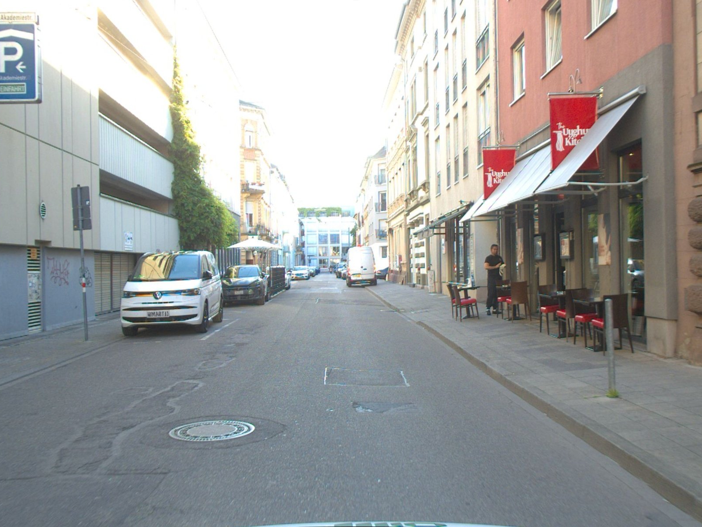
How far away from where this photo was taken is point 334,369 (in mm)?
10549

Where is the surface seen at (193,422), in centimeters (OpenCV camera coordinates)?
(-155, 149, 698)

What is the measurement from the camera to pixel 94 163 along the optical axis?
2082cm

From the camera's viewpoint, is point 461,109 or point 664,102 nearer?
point 664,102

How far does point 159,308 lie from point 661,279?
10.5 m

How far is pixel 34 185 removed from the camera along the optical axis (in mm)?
16601

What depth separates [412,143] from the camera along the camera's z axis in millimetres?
39417

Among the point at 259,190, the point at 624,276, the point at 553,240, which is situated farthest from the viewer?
the point at 259,190

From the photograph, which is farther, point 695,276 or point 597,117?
point 597,117

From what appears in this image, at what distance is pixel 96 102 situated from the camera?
21.1m

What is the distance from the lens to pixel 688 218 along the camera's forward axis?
958 cm

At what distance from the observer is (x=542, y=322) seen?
15105mm

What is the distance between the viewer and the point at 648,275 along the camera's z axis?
1044 centimetres

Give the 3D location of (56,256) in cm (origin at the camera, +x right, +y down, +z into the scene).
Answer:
(-761, -18, 1833)

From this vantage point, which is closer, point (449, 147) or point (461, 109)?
point (461, 109)

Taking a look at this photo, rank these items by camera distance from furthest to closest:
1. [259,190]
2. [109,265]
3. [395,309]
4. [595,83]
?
[259,190], [395,309], [109,265], [595,83]

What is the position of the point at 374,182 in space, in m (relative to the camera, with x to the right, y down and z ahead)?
(2.46, -7.96, 72.68)

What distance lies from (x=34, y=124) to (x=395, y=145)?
36.6 m

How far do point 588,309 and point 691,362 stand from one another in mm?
2570

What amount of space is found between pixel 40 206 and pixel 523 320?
11562 mm

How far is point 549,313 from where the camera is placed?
13207mm

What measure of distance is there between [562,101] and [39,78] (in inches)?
415

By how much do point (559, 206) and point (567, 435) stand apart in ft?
30.2
